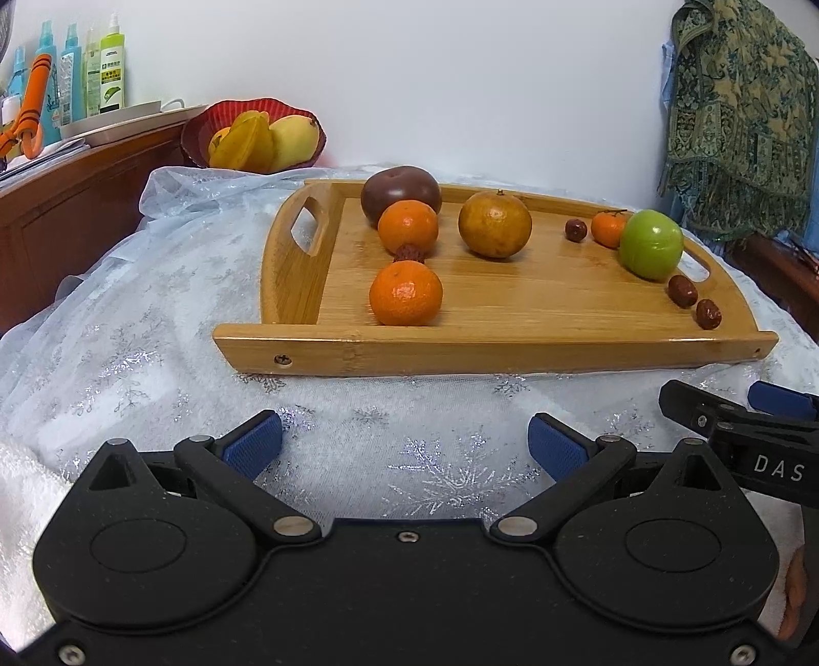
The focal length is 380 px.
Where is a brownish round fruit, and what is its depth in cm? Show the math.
Position in the image: (399, 183)
Opposite edges: (361, 201), (438, 185)
Apparent span = √((438 - 361)² + (201 - 185)²) = 79 px
True span ≈ 6.4 cm
Distance = focal length · true span / apparent span = 380 · 6.4 / 79 = 30.8 cm
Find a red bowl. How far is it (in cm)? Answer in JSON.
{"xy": [197, 132], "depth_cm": 46.2}
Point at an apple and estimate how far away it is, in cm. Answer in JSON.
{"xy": [652, 236], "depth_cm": 26.0}
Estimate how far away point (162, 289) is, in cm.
23.8
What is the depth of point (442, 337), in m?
0.167
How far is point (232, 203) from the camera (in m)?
0.366
